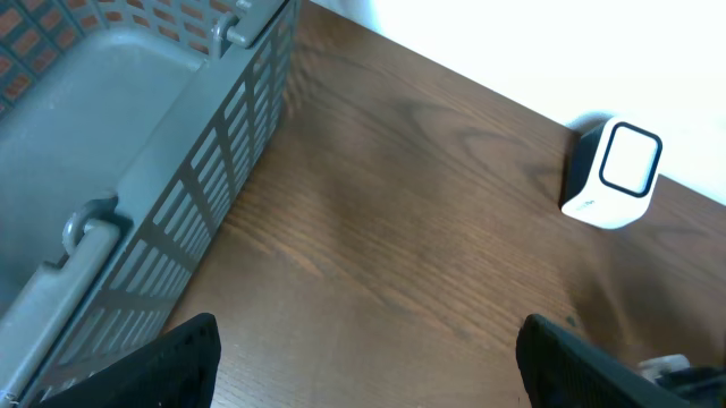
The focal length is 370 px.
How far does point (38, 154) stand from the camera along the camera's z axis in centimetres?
37.7

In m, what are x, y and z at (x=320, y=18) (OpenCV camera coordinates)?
(-0.065, -0.267, 0.526)

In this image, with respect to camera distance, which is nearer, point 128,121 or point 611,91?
point 128,121

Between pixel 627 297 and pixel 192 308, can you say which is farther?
pixel 627 297

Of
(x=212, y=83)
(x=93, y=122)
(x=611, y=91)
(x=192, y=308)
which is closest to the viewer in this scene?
(x=212, y=83)

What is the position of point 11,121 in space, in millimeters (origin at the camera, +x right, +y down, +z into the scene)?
(-364, -85, 376)

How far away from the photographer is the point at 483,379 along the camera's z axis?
16.11 inches

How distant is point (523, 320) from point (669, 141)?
0.333 meters

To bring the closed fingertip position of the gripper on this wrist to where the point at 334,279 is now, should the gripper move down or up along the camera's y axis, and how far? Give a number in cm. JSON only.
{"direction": "down", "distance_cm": 5.0}

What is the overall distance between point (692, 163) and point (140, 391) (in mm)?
694

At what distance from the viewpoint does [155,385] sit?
0.072 m

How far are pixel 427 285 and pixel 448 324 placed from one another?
1.98 inches

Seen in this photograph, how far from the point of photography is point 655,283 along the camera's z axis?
49.5cm

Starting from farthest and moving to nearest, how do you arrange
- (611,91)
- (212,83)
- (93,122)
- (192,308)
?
(611,91)
(93,122)
(192,308)
(212,83)

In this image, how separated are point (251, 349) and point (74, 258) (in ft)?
0.877

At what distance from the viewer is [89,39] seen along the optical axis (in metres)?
0.414

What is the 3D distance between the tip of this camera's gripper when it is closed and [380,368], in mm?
329

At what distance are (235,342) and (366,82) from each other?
36.2cm

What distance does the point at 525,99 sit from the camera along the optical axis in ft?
1.775

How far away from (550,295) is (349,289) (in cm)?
25.4

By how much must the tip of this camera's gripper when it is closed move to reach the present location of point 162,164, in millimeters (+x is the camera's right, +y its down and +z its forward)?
(-89, -51, 68)

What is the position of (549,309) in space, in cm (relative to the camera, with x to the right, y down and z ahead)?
(22.7, 13.1, 45.2)

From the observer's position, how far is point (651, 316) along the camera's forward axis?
0.478m

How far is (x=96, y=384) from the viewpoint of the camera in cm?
6.1

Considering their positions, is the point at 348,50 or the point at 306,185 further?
the point at 348,50

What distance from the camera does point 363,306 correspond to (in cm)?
40.9

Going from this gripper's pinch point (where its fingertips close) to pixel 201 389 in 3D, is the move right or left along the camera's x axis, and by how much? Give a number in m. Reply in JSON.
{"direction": "left", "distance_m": 0.040}
